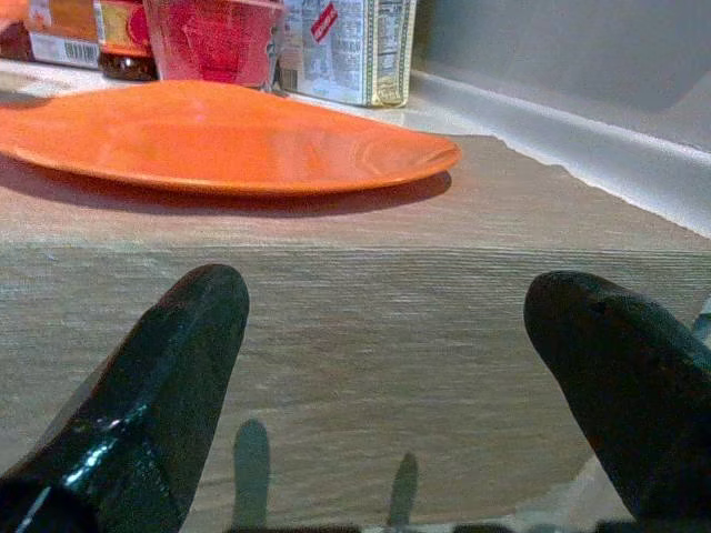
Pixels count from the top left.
In camera coordinates, the surface at (290,36) has a depth of 50.5 centimeters.
In camera coordinates, the surface at (56,394) has a depth of 16.6 centimeters.
In camera coordinates, the surface at (613,341) has a depth of 7.6 centimeters.
In camera coordinates, the surface at (642,18) has a depth of 28.7 centimeters.
